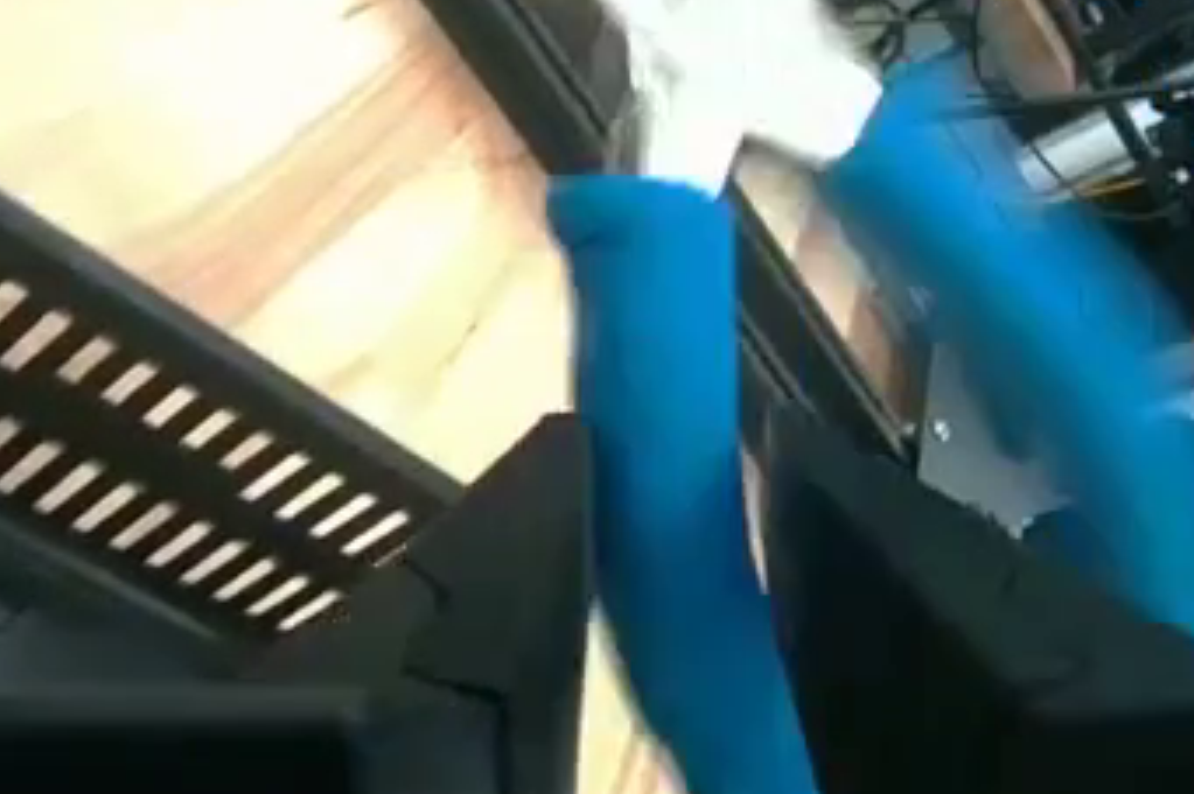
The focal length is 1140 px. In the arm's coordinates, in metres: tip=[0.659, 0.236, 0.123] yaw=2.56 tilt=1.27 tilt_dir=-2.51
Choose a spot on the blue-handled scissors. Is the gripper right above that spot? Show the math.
Blue-handled scissors: pixel (663, 494)
Spot straight below the gripper: (50, 758)
Error right in the image ≈ -0.004 m
Error up in the image ≈ -0.006 m (measured parallel to the ground, though from here the point appears above the landing spot)
Image right, in the arm's axes = (cos(yaw), sin(yaw)) = (cos(2.56), sin(2.56)) = (-0.836, 0.549)
Image up, in the arm's axes = (-sin(yaw), cos(yaw)) = (-0.549, -0.836)
Move = error right × image right + error up × image up = -0.004 × (-0.836, 0.549) + (-0.006) × (-0.549, -0.836) = (0.007, 0.003) m
Goal = tip + move = (0.659, 0.236) + (0.007, 0.003) = (0.666, 0.239) m
Distance to move = √(0.007² + 0.003²) = 0.008 m
Lined up (within 0.02 m)? 0.008 < 0.02, so yes
